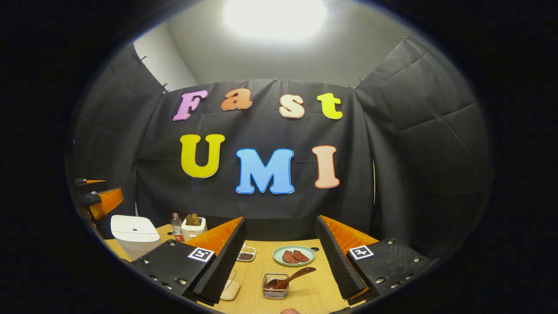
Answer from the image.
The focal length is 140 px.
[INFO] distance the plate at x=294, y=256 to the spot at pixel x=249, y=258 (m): 0.206
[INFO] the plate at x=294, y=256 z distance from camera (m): 0.493
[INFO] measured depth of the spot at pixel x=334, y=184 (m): 0.825
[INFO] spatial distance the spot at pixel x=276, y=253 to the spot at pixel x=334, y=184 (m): 0.566
